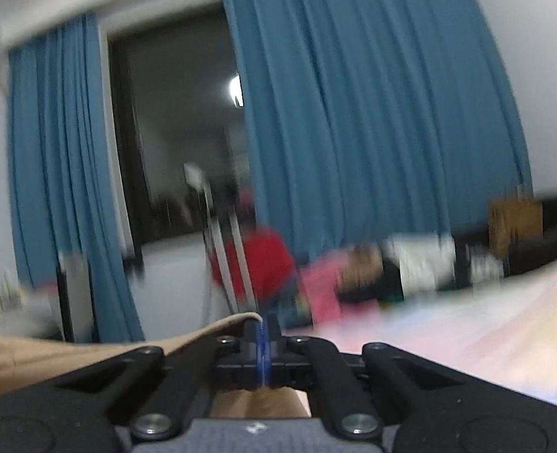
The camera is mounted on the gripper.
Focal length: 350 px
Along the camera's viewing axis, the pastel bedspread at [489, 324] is 1.9 ft out.
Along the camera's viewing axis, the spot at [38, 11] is 4.9 ft out.
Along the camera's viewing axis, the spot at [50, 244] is 5.7 ft out.
